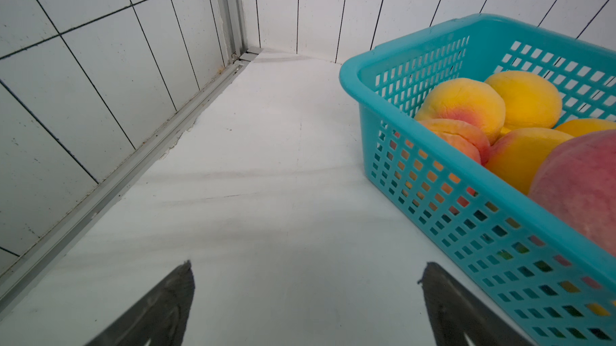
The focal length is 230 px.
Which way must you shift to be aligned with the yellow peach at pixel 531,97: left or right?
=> right
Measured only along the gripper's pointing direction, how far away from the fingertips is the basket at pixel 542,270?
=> about 1.6 centimetres
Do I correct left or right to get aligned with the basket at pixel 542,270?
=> right
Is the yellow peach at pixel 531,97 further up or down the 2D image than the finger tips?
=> up
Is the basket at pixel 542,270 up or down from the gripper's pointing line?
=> down
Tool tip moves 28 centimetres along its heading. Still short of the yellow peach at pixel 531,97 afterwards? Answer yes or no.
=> no
